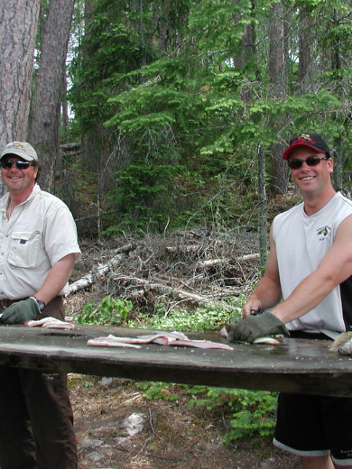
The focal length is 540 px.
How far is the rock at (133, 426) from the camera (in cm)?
469.5
